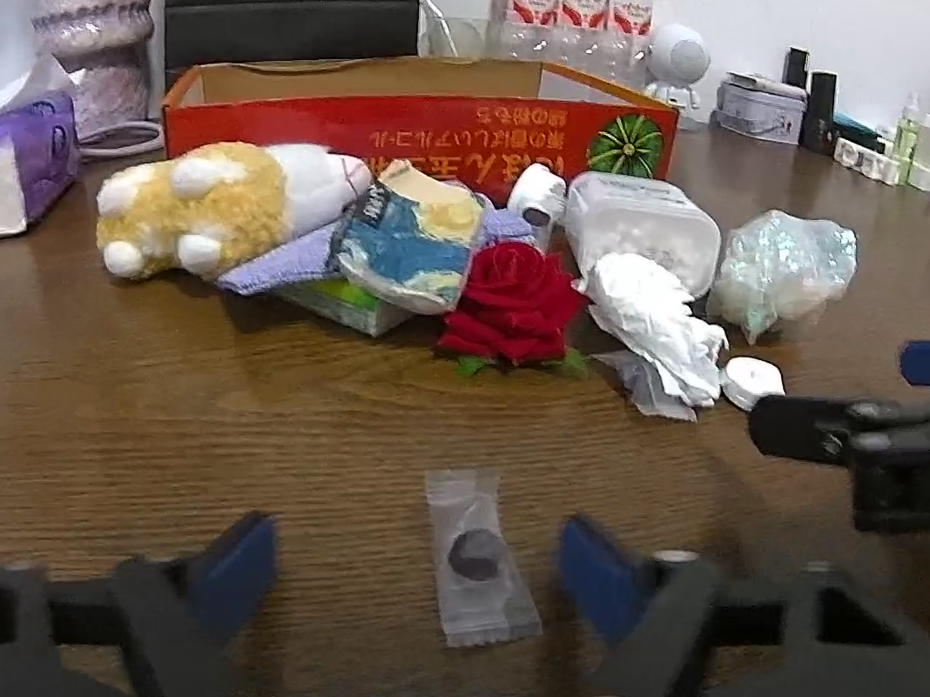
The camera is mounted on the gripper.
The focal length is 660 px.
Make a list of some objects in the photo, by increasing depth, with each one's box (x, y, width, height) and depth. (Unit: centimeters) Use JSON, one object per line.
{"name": "small clear plastic packet", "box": [425, 470, 117, 177], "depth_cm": 15.1}
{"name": "crumpled clear plastic bag", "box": [592, 351, 106, 71], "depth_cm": 22.3}
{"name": "crumpled white tissue", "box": [579, 252, 149, 167], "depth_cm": 22.5}
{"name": "white bottle cap", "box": [720, 357, 65, 55], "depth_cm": 22.6}
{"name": "red rose", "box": [438, 242, 148, 123], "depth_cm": 23.0}
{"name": "crumpled clear plastic bag", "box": [707, 211, 150, 133], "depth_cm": 24.4}
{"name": "yellow plush toy", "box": [97, 143, 274, 136], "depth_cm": 25.6}
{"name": "clear plastic container", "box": [564, 171, 157, 127], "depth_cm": 26.9}
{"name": "red cardboard box", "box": [163, 57, 514, 147], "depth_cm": 36.4}

